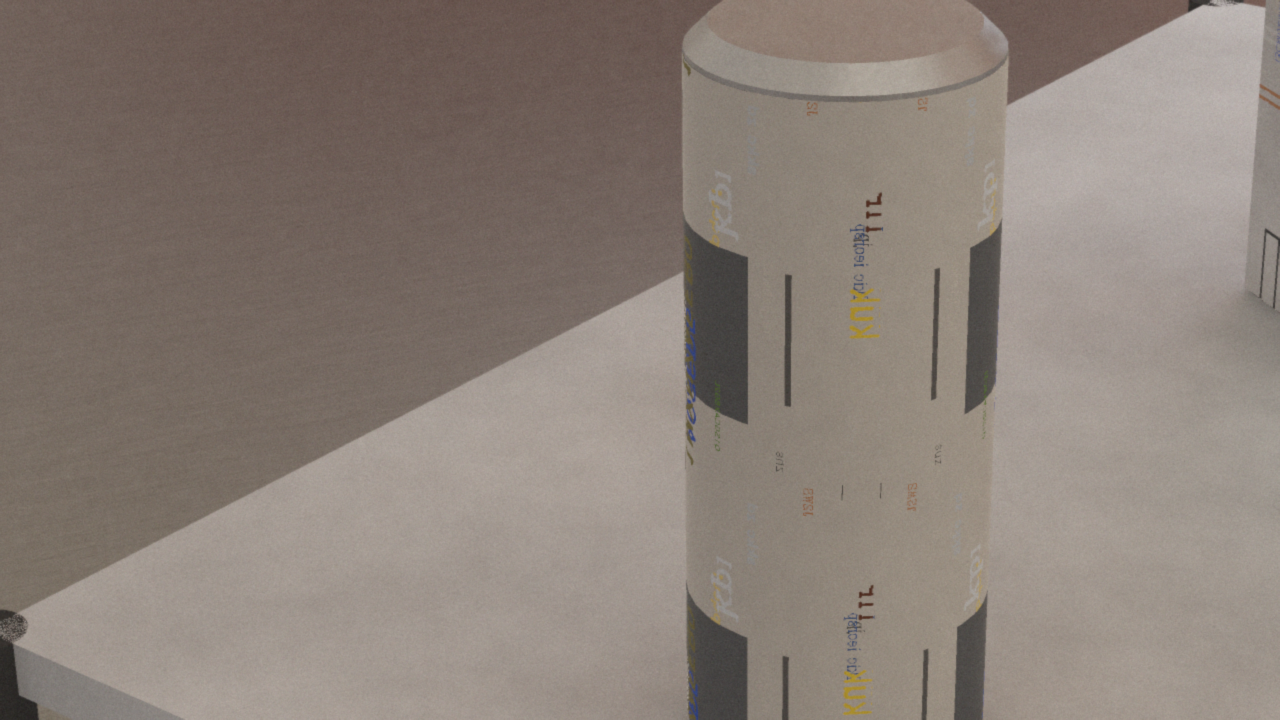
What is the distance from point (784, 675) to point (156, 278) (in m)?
1.671

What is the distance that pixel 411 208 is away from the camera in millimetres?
2249

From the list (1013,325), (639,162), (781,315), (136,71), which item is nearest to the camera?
(781,315)

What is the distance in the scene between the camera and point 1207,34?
90.2cm

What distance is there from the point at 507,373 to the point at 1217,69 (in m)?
0.290

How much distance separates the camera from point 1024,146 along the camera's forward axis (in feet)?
2.670

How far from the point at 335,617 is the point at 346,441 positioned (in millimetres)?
1308

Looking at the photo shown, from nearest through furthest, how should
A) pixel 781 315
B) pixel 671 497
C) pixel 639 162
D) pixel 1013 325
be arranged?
pixel 781 315
pixel 671 497
pixel 1013 325
pixel 639 162

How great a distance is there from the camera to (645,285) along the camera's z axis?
6.906 ft

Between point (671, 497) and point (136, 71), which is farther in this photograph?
point (136, 71)

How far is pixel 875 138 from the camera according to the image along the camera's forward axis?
0.462 meters

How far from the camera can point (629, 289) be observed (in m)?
2.099

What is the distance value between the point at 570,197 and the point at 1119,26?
2.058ft

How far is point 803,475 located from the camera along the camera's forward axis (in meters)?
0.487

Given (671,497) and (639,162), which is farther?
(639,162)

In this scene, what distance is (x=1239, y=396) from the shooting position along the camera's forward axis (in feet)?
2.179

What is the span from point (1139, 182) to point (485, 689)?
0.306 m

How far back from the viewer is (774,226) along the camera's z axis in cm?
47.1

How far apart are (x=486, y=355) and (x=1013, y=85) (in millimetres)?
685

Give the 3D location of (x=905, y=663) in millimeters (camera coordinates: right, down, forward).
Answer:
(45, 51, 503)

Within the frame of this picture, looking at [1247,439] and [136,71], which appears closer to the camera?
[1247,439]

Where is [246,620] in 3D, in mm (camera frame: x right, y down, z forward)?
(-77, 51, 577)

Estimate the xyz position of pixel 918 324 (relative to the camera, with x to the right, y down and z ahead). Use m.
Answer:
(0.045, -0.006, 0.477)
